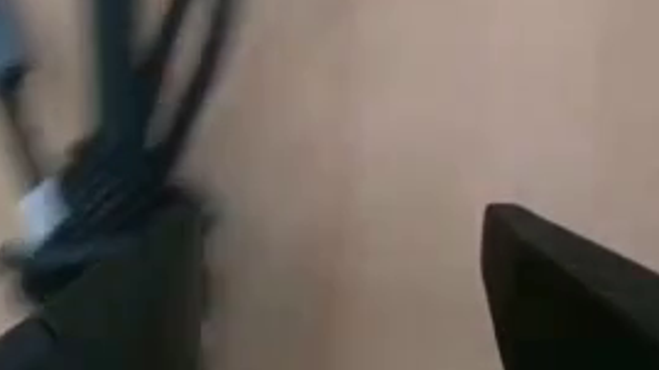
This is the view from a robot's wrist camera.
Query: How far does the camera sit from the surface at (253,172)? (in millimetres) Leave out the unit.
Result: 157
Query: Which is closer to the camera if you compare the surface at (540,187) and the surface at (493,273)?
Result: surface at (493,273)
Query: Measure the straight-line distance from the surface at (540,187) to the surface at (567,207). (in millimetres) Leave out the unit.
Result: 6
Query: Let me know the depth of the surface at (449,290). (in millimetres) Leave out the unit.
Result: 152
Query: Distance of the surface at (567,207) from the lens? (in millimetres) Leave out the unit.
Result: 151
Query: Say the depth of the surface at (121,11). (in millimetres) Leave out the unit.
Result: 142
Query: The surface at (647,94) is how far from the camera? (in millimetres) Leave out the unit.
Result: 152
